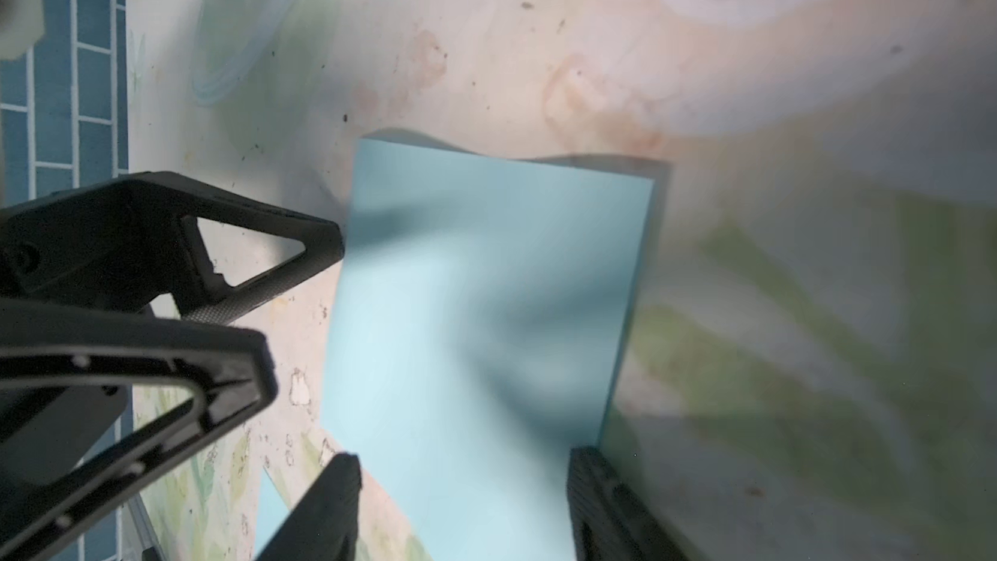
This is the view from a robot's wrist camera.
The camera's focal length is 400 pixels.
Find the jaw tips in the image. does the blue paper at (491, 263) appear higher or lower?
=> higher
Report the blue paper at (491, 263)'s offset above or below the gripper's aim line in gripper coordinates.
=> up: 0.029 m
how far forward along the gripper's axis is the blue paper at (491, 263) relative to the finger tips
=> 0.038 m
